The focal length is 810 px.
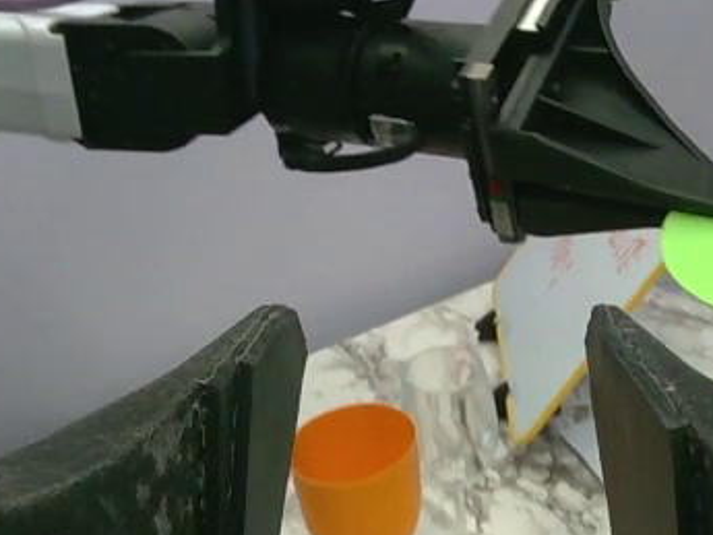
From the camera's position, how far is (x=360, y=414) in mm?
558

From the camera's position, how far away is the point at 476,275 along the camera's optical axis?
114.2 cm

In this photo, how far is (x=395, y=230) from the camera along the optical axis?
105.0cm

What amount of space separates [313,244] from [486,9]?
0.379m

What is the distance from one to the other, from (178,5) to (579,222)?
0.712ft

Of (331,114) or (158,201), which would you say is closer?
(331,114)

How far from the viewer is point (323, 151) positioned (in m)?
0.370

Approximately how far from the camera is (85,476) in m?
0.079

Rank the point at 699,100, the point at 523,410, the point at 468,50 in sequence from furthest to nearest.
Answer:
the point at 699,100, the point at 523,410, the point at 468,50

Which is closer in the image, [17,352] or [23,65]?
[23,65]

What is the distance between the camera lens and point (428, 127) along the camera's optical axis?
321 mm

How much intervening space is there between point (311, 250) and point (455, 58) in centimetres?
69.6

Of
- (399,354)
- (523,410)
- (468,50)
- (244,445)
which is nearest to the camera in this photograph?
(244,445)

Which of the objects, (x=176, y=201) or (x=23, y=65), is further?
(x=176, y=201)

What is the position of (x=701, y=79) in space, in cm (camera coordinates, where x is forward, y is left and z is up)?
(83.1, -37.5, 20.5)

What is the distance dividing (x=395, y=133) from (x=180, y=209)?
0.611 m

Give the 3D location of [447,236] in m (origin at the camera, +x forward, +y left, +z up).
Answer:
(1.097, -0.125, 0.043)

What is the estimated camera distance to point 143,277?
2.972ft

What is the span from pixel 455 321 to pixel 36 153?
0.494m

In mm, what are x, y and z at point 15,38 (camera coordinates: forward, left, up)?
(370, 147, 101)

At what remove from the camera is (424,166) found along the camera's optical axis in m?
1.044

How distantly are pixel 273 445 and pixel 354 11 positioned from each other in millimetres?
251

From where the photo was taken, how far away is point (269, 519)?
0.129 meters
